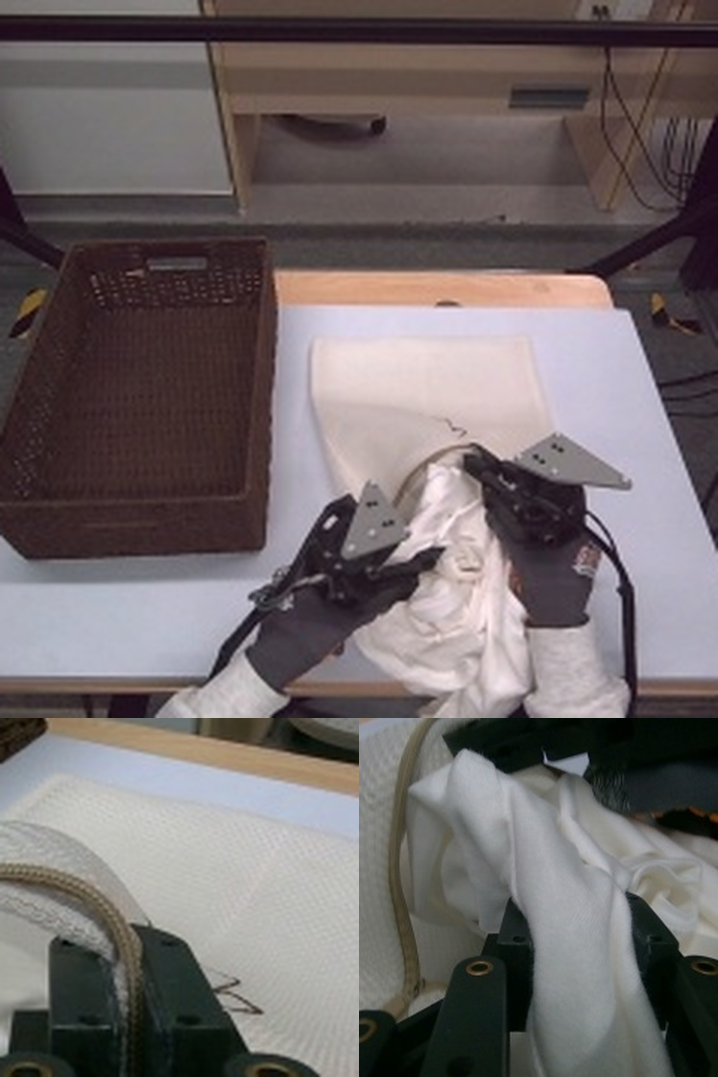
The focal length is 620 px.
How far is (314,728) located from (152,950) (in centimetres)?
183.1

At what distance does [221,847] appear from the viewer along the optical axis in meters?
0.333

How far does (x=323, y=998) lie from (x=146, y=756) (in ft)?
0.771

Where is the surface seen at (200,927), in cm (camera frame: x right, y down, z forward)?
(0.8, 1.3, 27.9)

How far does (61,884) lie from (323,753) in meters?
1.857

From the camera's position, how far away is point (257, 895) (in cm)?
30.0

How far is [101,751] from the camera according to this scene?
42.9cm

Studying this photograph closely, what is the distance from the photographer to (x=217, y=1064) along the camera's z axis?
0.259ft

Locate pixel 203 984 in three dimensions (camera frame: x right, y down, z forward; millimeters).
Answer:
(3, 13, 92)

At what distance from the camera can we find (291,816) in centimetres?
36.5

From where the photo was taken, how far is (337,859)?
1.078 feet

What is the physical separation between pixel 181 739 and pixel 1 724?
0.466 feet

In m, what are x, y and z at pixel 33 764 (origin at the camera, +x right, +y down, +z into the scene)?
(-0.098, -0.088, 0.408)

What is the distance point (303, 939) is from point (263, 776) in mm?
183

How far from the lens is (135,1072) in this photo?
0.285 ft

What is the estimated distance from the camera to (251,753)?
466mm

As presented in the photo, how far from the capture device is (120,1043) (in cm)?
8.0
